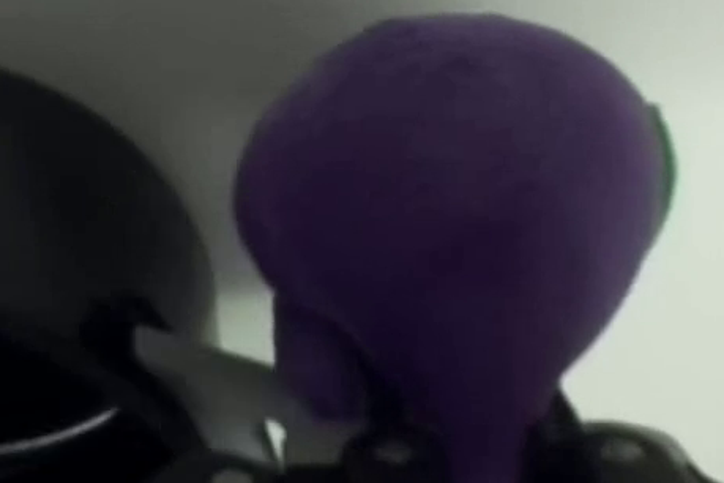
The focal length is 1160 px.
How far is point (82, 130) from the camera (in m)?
0.212
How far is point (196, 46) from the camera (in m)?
0.215
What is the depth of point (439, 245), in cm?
14.8
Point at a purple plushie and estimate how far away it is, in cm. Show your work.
Position in the image: (453, 166)
Opposite edges: (334, 417), (536, 26)
Size in the image = sqrt((536 - 334)^2 + (417 - 26)^2) = 440 px
Physical size ≈ 6.1 cm
Depth = focal length * physical size / size in the image = 1160 * 6.1 / 440 = 16.1 cm
